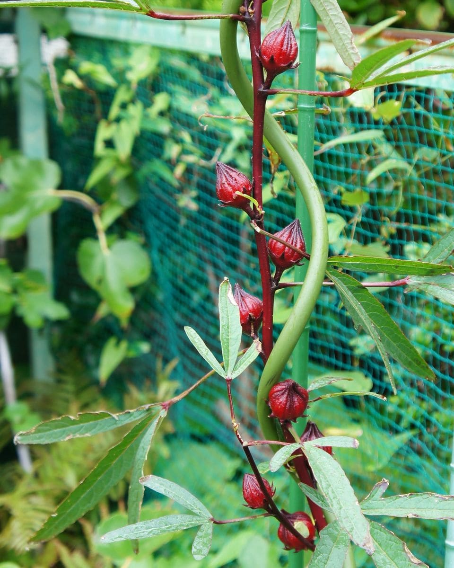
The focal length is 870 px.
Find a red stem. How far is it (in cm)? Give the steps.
Pixel: (259, 479)
Edge pixels: (225, 380), (309, 548)
Apparent size = √((309 − 225)² + (548 − 380)²) = 188 px
Actual size ≈ 12.5 cm
Depth = focal length × actual size / apparent size = 870 × 12.5 / 188 = 57.8 cm
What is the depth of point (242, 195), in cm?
55.6
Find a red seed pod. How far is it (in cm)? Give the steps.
Pixel: (278, 49)
Edge pixels: (270, 73), (289, 20)
Apparent size = √((289 − 270)² + (73 − 20)²) = 56 px
Actual size ≈ 3.5 cm
Depth = focal length × actual size / apparent size = 870 × 3.5 / 56 = 54.4 cm
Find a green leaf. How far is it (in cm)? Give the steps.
Pixel: (139, 472)
Edge pixels: (135, 553), (162, 409)
Apparent size = √((162 − 135)² + (553 − 409)²) = 147 px
Actual size ≈ 10.7 cm
Depth = focal length × actual size / apparent size = 870 × 10.7 / 147 = 63.3 cm
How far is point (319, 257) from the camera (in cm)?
55.3
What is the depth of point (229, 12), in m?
0.567
